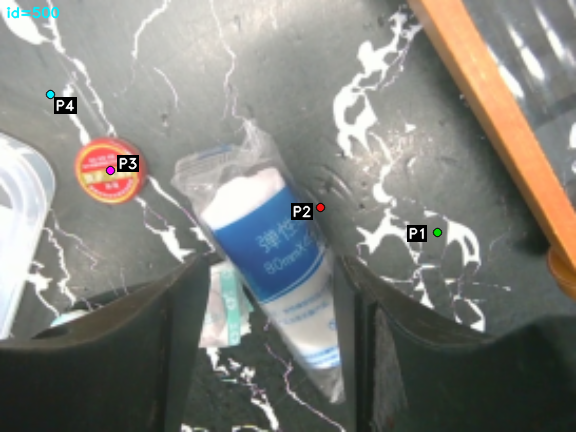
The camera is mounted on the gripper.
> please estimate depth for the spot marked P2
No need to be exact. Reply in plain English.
The spot marked P2 sits 163 millimetres from the camera.
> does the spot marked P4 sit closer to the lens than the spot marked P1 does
yep
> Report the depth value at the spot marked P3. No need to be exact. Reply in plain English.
Seen from the camera, the spot marked P3 lies at a depth of 147 millimetres.
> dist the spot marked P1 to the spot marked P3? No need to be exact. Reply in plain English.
The straight-line distance between the spot marked P1 and the spot marked P3 is 136 millimetres.
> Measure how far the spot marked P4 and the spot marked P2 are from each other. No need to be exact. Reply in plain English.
From the spot marked P4 to the spot marked P2 it is 112 millimetres.
